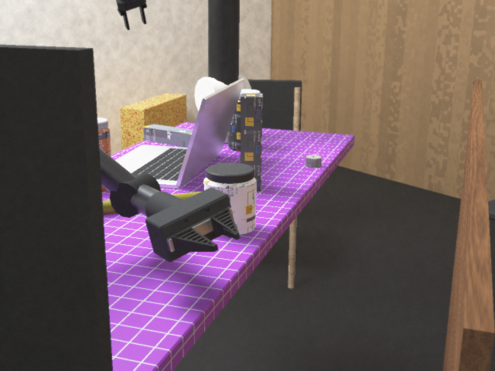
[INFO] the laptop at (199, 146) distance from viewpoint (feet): 4.4
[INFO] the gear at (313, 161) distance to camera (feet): 4.8
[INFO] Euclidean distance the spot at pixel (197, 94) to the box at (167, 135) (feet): 0.5
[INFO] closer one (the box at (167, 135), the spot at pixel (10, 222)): spot at pixel (10, 222)
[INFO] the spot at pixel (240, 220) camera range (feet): 3.4
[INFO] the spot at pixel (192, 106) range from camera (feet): 15.6
